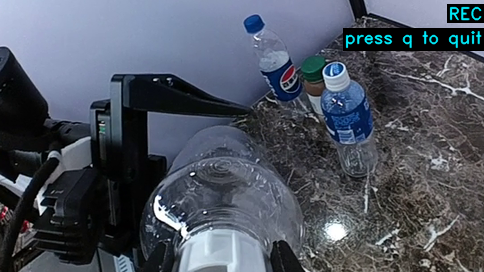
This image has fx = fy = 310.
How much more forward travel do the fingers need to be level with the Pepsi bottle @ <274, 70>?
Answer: About 42.9 cm along the axis.
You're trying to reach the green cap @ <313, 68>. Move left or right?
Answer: I'd say right.
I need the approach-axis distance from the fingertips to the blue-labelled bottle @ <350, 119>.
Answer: The blue-labelled bottle @ <350, 119>: 25.4 cm.
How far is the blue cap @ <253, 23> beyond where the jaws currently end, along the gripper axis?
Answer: 42.2 cm ahead.
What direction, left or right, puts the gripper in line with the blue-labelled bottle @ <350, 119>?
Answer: Right, as far as I can tell.
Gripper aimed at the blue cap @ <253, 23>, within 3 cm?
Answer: no
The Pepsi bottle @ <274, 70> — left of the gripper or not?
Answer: no
